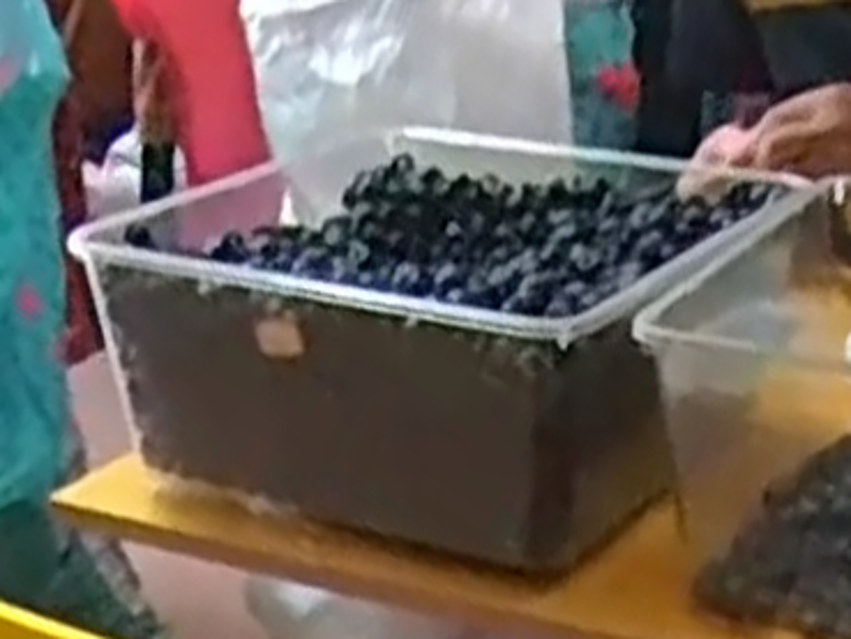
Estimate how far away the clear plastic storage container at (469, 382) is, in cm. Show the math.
Edge pixels: (71, 247), (782, 186)
Actual span ≈ 39.1 cm
Span in the image = √((782 - 71)² + (247 - 186)²) = 714 px
Focal length ≈ 1840 px
Depth = focal length · actual span / span in the image = 1840 · 39.1 / 714 = 100.8 cm
